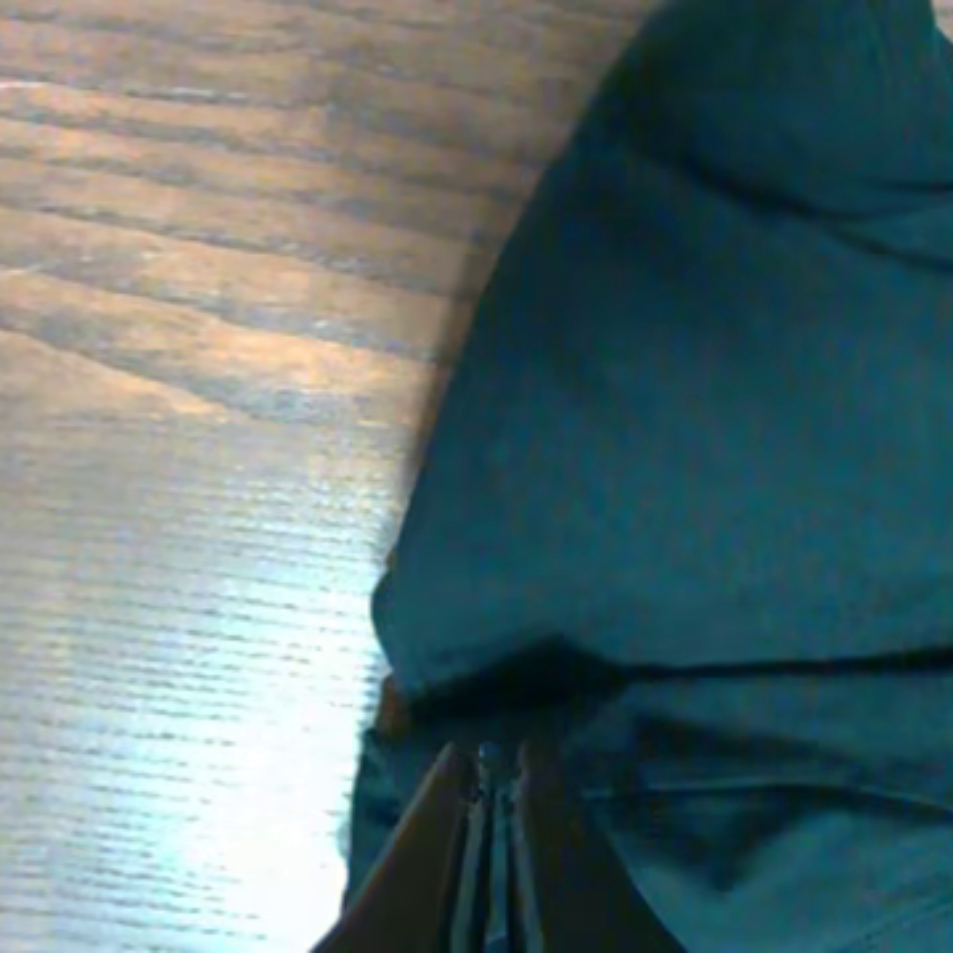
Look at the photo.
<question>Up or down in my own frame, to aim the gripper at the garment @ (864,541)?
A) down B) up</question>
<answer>A</answer>
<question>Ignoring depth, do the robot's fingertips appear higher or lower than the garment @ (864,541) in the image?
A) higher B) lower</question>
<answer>B</answer>
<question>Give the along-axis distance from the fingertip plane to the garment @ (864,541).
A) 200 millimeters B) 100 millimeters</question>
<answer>B</answer>
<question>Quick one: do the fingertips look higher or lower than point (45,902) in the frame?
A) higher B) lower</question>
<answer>A</answer>
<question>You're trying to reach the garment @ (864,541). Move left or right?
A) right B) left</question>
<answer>A</answer>
